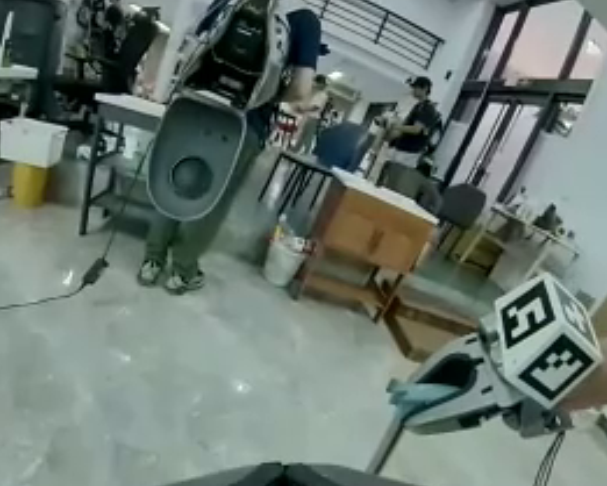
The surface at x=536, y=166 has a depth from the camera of 4194 mm.
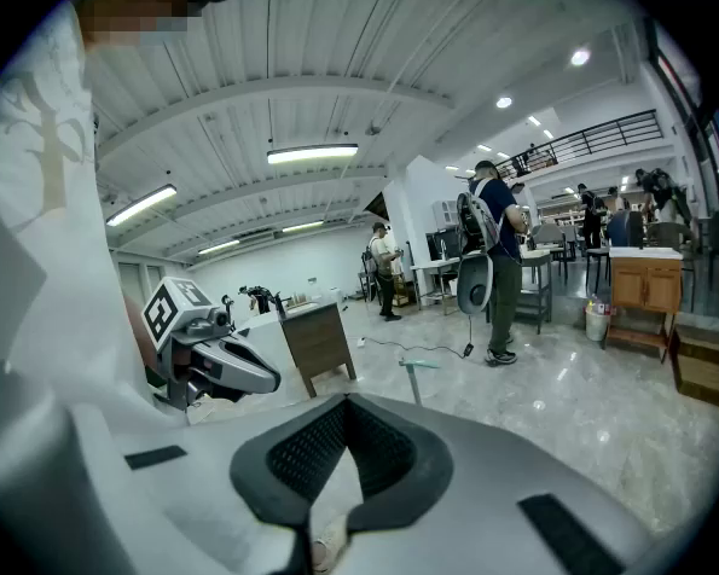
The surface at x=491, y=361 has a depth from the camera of 1249 mm.
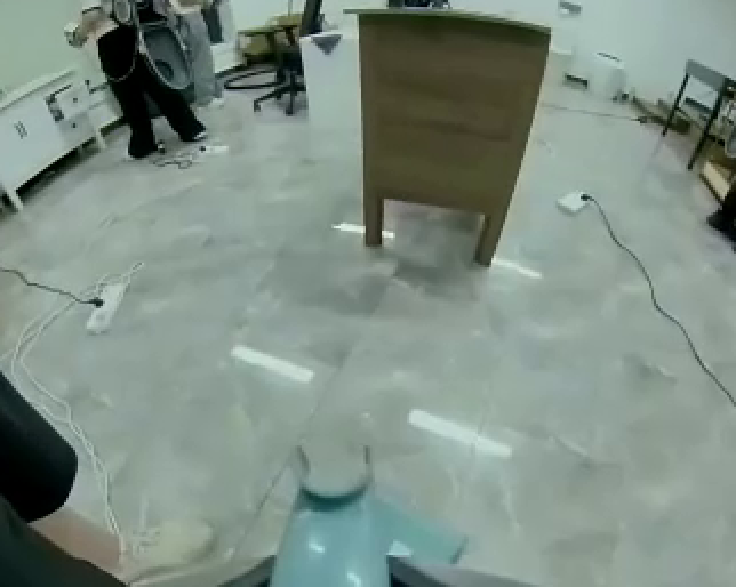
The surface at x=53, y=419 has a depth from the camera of 775 mm.
